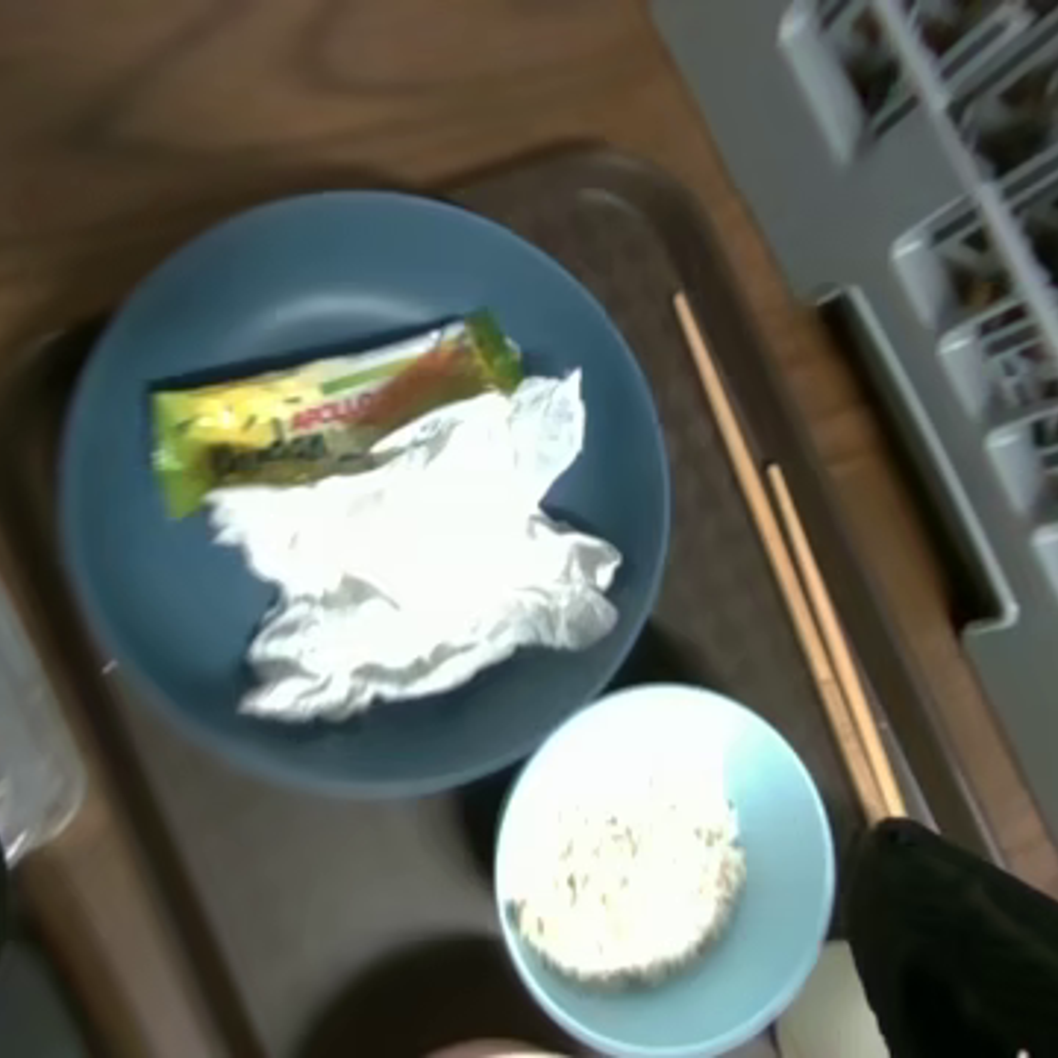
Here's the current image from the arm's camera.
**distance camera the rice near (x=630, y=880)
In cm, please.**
It's about 34.5 cm away.

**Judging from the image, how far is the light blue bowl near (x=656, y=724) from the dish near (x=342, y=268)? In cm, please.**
19.9 cm

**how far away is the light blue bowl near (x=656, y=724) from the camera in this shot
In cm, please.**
33.9 cm or so.

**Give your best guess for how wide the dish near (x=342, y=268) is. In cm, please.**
I'd estimate 20.3 cm.

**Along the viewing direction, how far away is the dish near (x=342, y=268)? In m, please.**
Depth: 0.349 m.

